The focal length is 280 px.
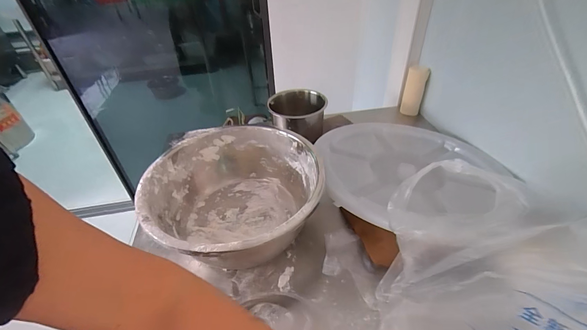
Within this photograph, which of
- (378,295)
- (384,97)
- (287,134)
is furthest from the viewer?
(384,97)

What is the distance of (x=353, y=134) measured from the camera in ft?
2.360

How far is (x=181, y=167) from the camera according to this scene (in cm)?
59.5

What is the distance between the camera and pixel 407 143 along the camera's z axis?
0.695 m

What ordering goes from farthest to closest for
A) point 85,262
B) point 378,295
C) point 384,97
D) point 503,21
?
point 384,97 → point 503,21 → point 378,295 → point 85,262

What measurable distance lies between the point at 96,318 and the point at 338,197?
36.7cm

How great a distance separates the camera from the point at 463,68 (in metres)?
0.771

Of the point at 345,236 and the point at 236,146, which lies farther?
the point at 236,146

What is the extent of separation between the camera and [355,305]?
461 millimetres

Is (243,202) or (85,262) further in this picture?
(243,202)

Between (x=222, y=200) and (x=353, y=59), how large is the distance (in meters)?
1.071

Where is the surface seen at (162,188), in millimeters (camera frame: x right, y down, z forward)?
(-254, 45, 547)

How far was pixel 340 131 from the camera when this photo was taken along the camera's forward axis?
0.719m

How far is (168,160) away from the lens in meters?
0.564

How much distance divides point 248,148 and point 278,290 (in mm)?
316

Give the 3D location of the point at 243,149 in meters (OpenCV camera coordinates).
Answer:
(-0.116, -0.036, 0.657)

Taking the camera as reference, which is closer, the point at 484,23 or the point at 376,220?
the point at 376,220

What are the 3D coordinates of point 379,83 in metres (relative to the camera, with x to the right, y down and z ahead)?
(0.453, -0.433, 1.493)

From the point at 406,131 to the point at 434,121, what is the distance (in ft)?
0.624

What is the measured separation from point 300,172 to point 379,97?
1.121 meters

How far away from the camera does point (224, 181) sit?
66.1 cm

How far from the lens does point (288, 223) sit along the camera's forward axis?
42.1cm

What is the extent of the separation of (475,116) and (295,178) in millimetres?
560
